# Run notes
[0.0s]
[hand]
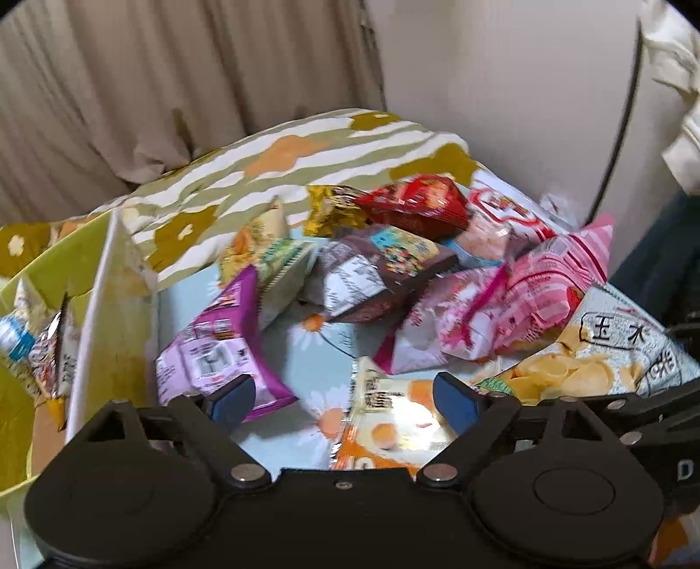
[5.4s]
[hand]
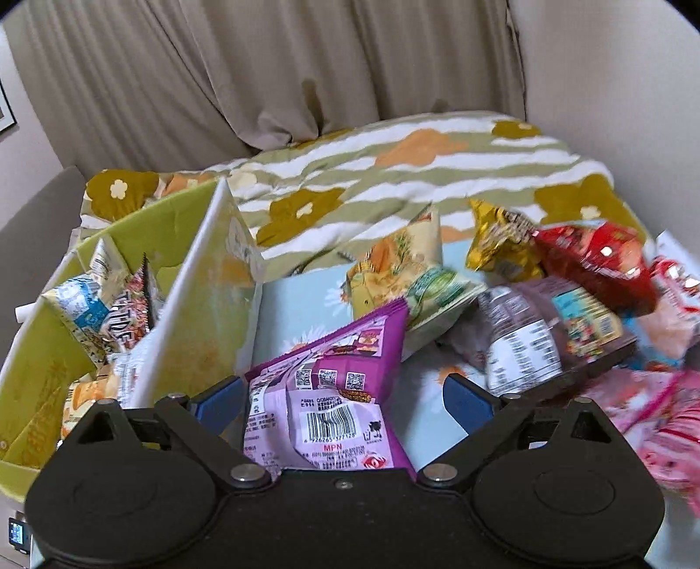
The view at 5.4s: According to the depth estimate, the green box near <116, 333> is 23.6 centimetres from the camera.
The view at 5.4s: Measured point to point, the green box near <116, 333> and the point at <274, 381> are 16.9 centimetres apart.
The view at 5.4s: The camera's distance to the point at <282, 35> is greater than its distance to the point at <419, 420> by 65.3 centimetres.
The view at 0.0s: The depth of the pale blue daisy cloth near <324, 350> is 28.3 centimetres.
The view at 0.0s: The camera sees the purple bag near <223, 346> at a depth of 21.3 centimetres.
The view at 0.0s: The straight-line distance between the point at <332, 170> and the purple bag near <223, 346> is 75.1 centimetres.
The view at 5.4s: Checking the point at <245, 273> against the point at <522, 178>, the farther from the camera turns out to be the point at <522, 178>.
